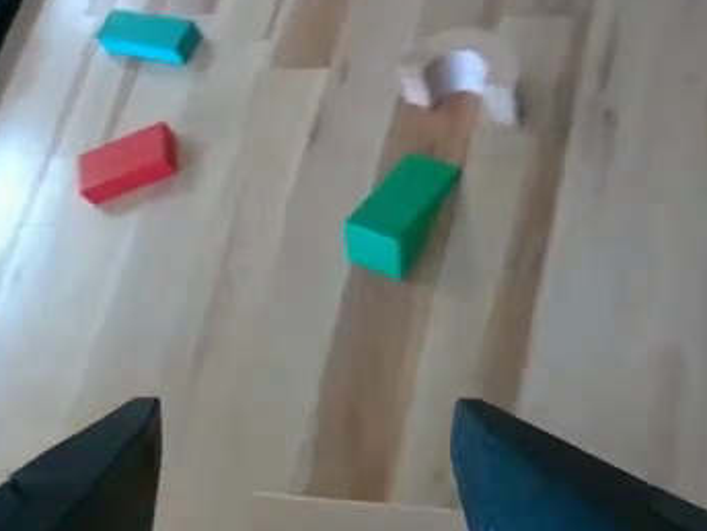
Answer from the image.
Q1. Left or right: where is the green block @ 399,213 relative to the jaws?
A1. right

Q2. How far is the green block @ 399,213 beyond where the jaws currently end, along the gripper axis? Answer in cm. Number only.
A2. 21.4

